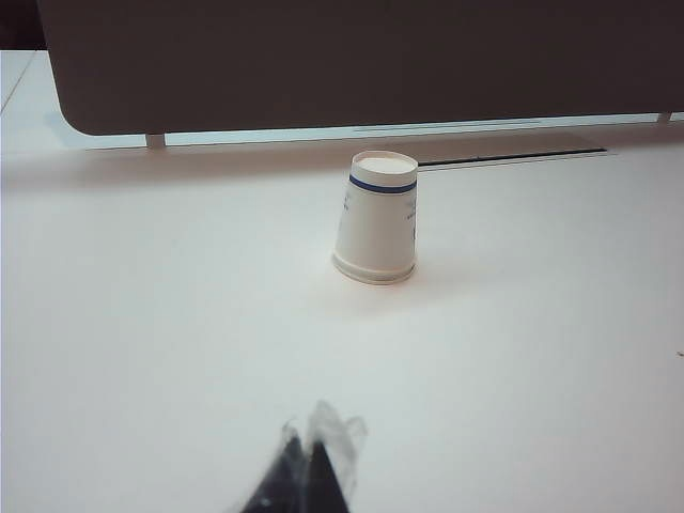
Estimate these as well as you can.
Q1. Tell me the actual length of the cup. Measure in centimetres. Round it.
A1. 11

Q2. I need the width of the cup. Measure in centimetres. Round it.
A2. 6

Q3. What is the distance between the camera and the cup in centimetres? Round it.
A3. 40

